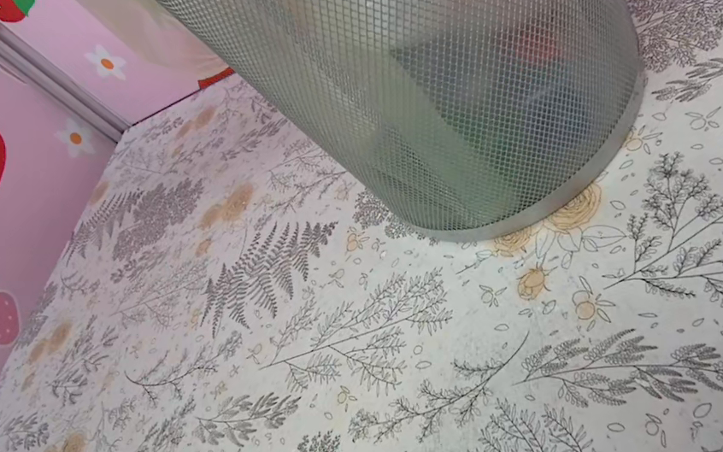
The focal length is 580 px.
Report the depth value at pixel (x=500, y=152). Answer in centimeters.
It's about 32 cm away.

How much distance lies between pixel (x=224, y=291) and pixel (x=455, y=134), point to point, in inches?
Looks like 12 in.

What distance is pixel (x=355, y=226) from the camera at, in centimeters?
47 cm, roughly.

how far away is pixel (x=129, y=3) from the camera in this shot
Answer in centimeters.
Looks like 28 cm.

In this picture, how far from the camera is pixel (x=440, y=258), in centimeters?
It's 40 cm away.

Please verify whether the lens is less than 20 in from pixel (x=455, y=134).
yep

